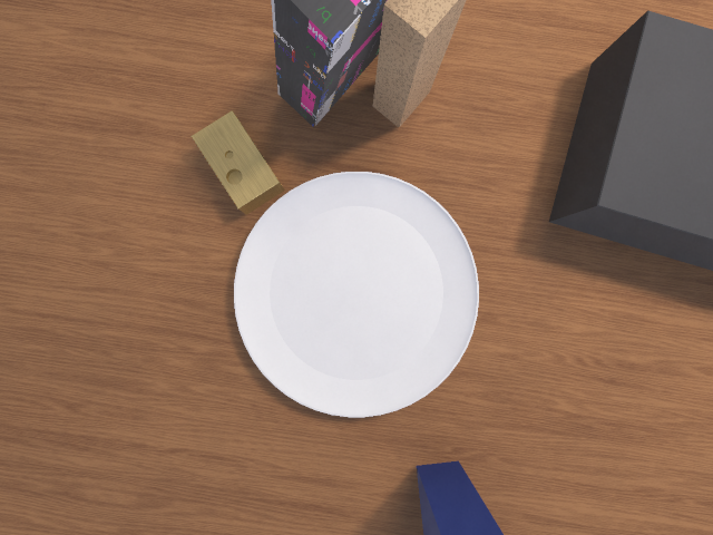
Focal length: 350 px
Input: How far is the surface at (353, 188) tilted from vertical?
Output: 68°
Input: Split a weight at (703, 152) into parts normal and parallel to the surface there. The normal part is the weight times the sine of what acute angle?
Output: 90°
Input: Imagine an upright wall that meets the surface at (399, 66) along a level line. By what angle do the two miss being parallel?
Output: 0°
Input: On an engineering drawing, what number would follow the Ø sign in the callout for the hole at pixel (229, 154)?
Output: 0.008 m
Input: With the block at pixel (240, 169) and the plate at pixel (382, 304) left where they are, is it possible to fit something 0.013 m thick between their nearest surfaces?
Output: Nope
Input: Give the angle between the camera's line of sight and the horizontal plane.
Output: 87°
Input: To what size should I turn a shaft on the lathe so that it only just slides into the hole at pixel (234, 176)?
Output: 0.015 m
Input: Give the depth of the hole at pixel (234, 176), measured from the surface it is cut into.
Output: 0.006 m
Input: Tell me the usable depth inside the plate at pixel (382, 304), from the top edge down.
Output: 0.013 m
